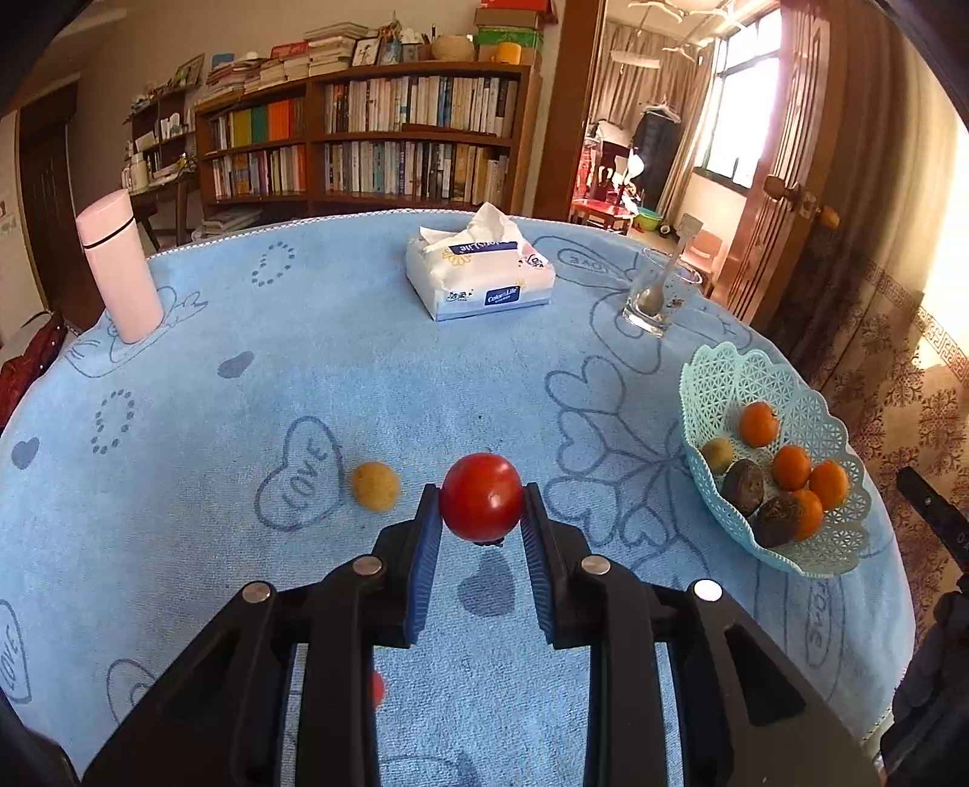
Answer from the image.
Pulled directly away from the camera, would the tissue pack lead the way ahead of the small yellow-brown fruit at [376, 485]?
yes

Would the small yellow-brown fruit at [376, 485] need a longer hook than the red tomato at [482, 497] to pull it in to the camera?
yes

